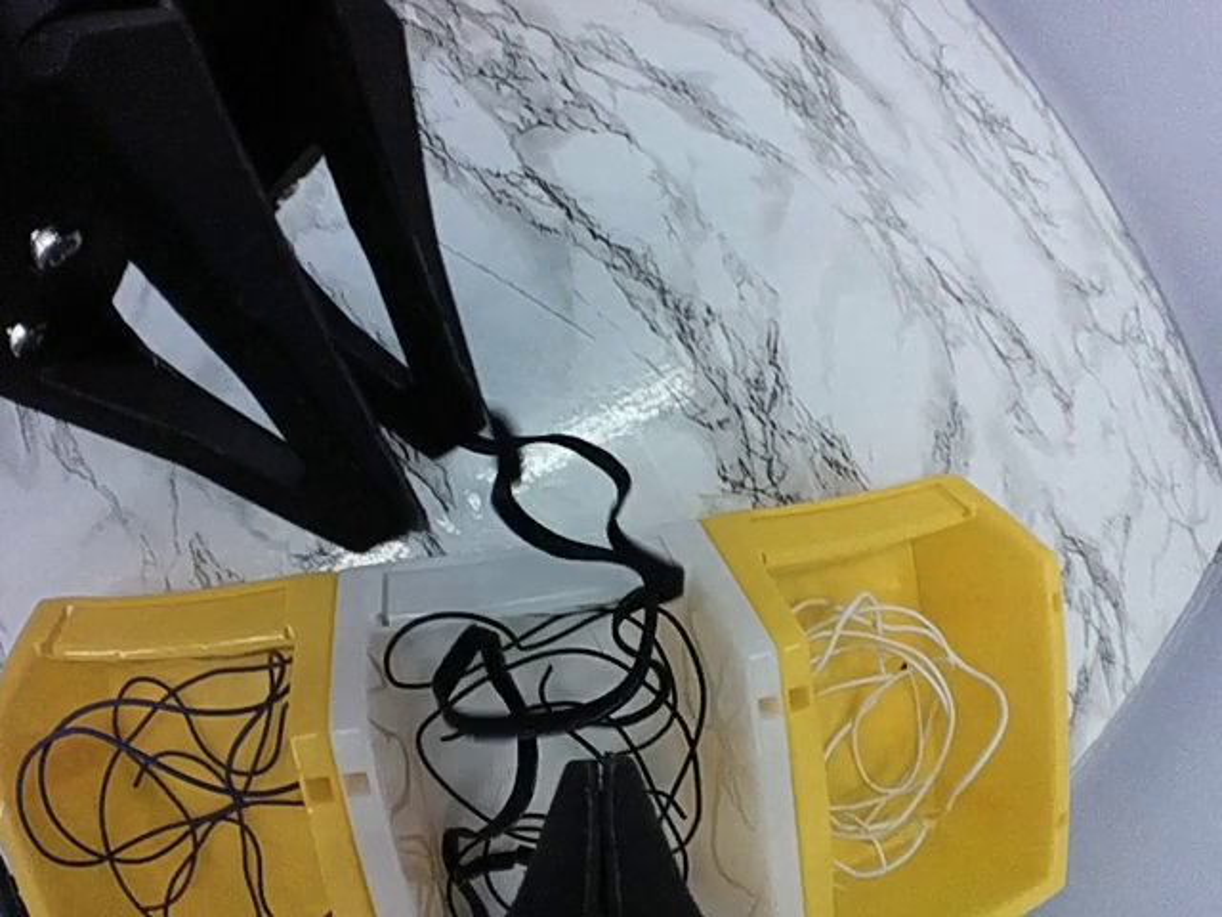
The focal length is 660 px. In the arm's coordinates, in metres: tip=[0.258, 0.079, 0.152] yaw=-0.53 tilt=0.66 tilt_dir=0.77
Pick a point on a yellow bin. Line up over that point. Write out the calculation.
Yellow bin: at (812, 553)
Spot straight below the gripper: (523, 670)
Offset right in the picture ≈ 0.095 m
Offset up in the picture ≈ 0.038 m
Picture right, in the arm's axes = (cos(yaw), sin(yaw)) = (cos(-0.53), sin(-0.53)) = (0.863, -0.506)
Picture up, in the arm's axes = (-sin(yaw), cos(yaw)) = (0.506, 0.863)
Move = offset right × picture right + offset up × picture up = 0.095 × (0.863, -0.506) + 0.038 × (0.506, 0.863) = (0.101, -0.015) m
Target = tip + move = (0.258, 0.079) + (0.101, -0.015) = (0.359, 0.064) m
Length of the move = √(0.101² + (-0.015)²) = 0.102 m
Already lined up (within 0.02 m)? 0.102 ≥ 0.02, so no
